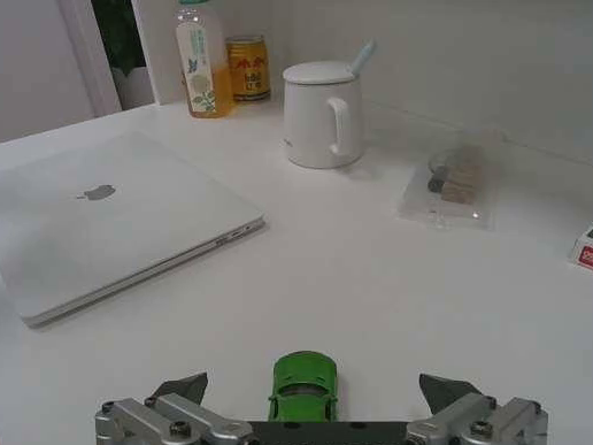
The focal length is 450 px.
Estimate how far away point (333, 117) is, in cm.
44.2
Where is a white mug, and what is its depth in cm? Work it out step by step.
Pixel: (318, 112)
Edges: (322, 62), (324, 167)
Apparent span = √((324 - 322)² + (167 - 62)²) = 105 px
Real span ≈ 10.2 cm
Depth = focal length × real span / apparent span = 450 × 10.2 / 105 = 43.7 cm
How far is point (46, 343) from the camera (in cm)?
29.5
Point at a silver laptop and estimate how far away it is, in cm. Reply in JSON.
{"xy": [102, 216], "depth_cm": 40.2}
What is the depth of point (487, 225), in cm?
37.1
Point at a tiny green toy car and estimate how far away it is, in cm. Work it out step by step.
Pixel: (305, 385)
Edges: (272, 386), (337, 386)
Apparent span = 337 - 272 = 65 px
Real span ≈ 3.4 cm
Depth = focal length × real span / apparent span = 450 × 3.4 / 65 = 23.5 cm
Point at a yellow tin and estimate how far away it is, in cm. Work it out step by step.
Pixel: (246, 68)
Edges: (229, 70), (268, 68)
Apparent span = √((268 - 229)² + (70 - 68)²) = 39 px
Real span ≈ 5.6 cm
Depth = focal length × real span / apparent span = 450 × 5.6 / 39 = 64.6 cm
